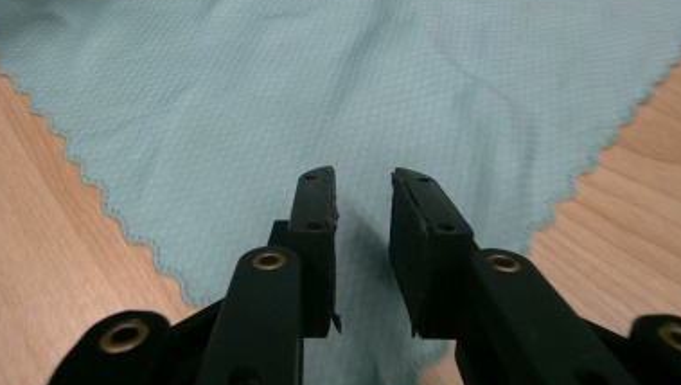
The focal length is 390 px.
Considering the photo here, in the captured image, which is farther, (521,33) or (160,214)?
(521,33)

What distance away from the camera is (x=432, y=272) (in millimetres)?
73

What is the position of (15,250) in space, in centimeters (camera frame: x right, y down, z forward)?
(-9.7, 1.8, 11.4)

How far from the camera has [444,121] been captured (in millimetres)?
137

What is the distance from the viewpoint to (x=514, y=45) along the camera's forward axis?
0.156 meters

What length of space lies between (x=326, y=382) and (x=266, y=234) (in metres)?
0.044

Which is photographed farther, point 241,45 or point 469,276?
point 241,45

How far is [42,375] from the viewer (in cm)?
9.9

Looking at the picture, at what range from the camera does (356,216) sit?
0.396 feet

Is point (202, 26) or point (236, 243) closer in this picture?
point (236, 243)

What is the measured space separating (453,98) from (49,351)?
0.479ft

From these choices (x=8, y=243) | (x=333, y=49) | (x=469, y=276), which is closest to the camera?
(x=469, y=276)

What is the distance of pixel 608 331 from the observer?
0.063 m

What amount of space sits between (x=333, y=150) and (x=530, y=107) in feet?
0.242

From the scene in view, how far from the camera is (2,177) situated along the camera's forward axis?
126 millimetres

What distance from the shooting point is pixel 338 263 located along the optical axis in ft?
0.373

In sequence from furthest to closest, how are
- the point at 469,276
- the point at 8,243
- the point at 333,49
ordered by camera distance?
the point at 333,49, the point at 8,243, the point at 469,276

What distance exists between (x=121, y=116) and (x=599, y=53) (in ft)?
0.607

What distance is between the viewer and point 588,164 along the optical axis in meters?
0.131

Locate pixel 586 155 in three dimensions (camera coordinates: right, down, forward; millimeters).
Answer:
(83, -12, 132)

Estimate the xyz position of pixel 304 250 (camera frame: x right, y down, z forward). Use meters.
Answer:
(-0.007, 0.011, 0.073)

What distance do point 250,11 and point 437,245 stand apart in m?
0.140

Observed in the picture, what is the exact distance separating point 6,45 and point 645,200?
24.3cm
